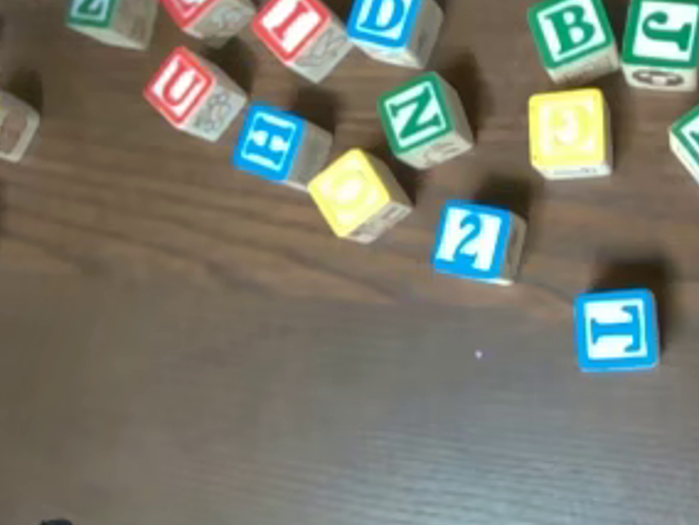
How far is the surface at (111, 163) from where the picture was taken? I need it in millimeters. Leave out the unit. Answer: 450
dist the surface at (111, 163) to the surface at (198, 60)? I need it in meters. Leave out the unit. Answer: 0.088
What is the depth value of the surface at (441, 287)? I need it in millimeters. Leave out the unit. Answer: 364
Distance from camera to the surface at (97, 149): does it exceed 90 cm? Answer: nope
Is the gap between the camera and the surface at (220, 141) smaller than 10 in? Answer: nope
